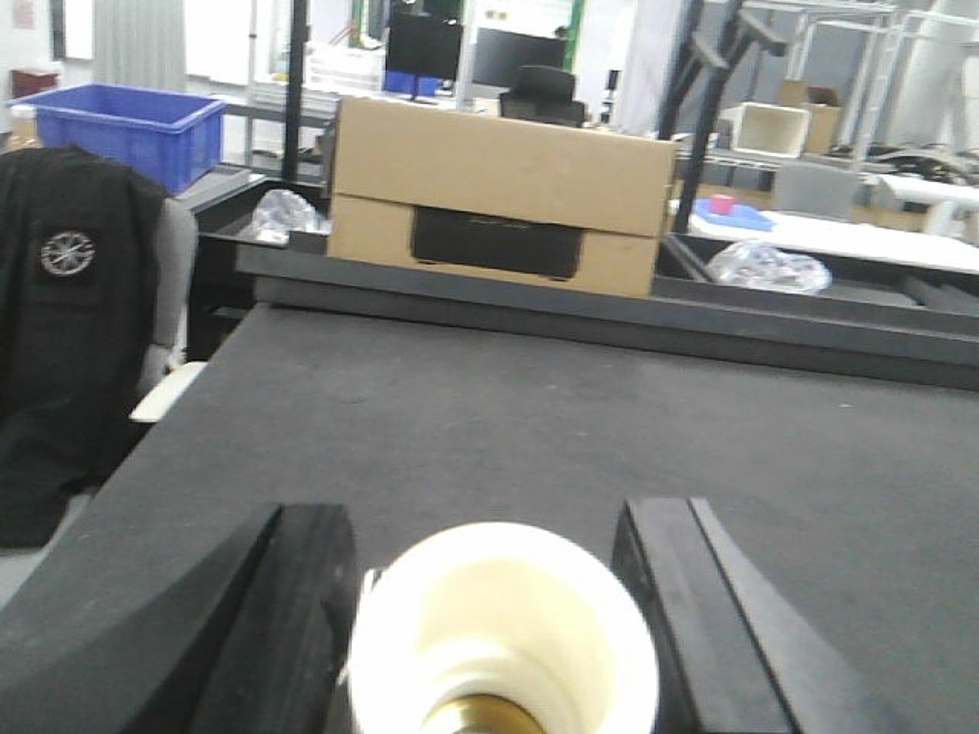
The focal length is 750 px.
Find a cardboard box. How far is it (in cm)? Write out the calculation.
Position in the image: (439, 190)
Opposite edges: (335, 175), (662, 219)
Span in the image = √((662 - 335)² + (219 - 175)²) = 330 px
Physical span ≈ 44.4 cm
Distance from the camera = focal length × physical span / span in the image = 750 × 44.4 / 330 = 100.9 cm
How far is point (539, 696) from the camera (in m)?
0.11
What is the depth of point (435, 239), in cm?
102.6
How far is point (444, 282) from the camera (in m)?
1.02
